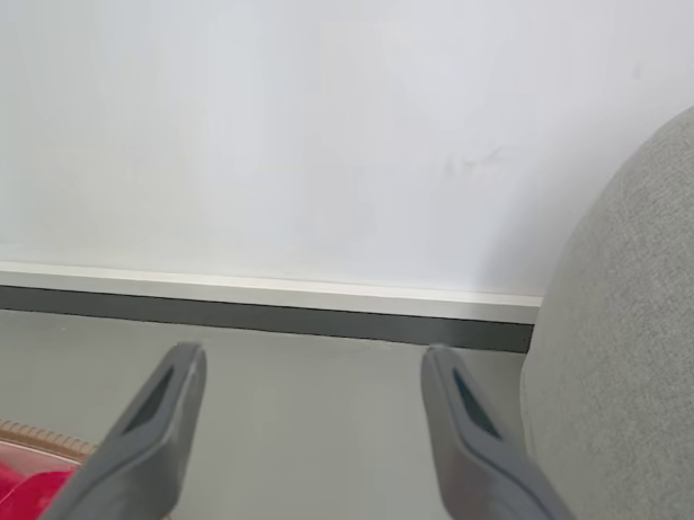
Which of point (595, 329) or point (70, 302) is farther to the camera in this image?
point (70, 302)

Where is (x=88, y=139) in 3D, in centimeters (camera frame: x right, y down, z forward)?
(-23.0, -10.7, 48.8)

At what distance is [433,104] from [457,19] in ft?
0.198

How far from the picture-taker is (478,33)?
0.403 metres

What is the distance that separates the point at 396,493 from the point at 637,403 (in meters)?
0.275

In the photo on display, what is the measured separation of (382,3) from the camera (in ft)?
1.310

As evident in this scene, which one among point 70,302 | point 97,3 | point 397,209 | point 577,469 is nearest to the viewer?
point 577,469

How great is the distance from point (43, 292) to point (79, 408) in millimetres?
164

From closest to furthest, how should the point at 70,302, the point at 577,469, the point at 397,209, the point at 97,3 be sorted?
the point at 577,469 → the point at 97,3 → the point at 397,209 → the point at 70,302

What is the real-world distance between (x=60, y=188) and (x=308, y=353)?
0.959 feet

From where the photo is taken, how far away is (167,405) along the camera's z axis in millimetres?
88

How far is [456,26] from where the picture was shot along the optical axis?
40.3cm

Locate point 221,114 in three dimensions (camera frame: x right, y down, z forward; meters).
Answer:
(-0.104, -0.119, 0.460)

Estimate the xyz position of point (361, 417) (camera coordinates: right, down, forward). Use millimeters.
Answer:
(13, 149, 508)

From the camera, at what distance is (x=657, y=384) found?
21.3 cm

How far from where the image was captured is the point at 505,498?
0.233 ft

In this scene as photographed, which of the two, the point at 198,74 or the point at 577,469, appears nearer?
the point at 577,469

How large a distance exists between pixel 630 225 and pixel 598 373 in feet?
0.243

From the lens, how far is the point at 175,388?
0.300ft

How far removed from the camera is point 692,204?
0.789ft

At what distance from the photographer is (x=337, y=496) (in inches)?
17.51

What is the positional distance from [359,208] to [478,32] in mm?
168

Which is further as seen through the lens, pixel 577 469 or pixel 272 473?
pixel 272 473
